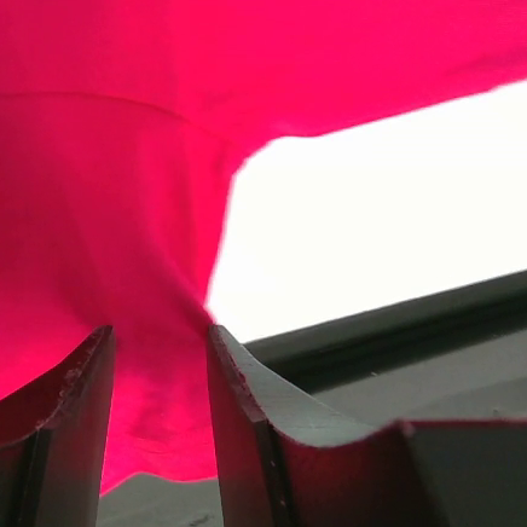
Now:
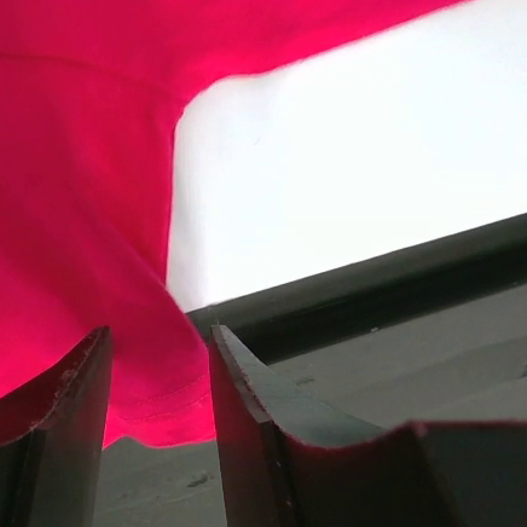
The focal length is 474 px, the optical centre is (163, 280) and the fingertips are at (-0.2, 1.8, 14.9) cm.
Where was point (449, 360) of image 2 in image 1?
[432, 404]
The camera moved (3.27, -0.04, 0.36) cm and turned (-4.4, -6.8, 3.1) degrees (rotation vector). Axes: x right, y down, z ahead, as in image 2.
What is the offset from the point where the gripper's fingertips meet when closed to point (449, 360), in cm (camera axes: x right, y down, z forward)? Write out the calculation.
Match in image 1: (432, 404)
Lens distortion: small
Corrected for the turn = (432, 404) rotated by (4.4, 6.8, -3.1) degrees = (513, 357)
Shift in x = 513 - 449 = 64 px
Pixels from centre = 513 - 163 = 350 px
Depth = (focal length · move right - pixels from centre · move ahead) / shift = (474 · 3.27 - 350 · 0.36) / 64 = (1549.98 - 126) / 64 = 1423.98 / 64 = 22.2 cm
Right of the camera = (x - centre x) · depth / focal length = (449 - 163) · 22.2 / 474 = 13.4 cm
Down from the camera = (y - centre y) · depth / focal length = (360 - 280) · 22.2 / 474 = 3.7 cm
Offset = (right, down, depth) - fingertips = (13.4, 3.7, 22.2) - (-0.2, 1.8, 14.9) = (13.6, 1.9, 7.3) cm
Is that point where the fingertips would close? no
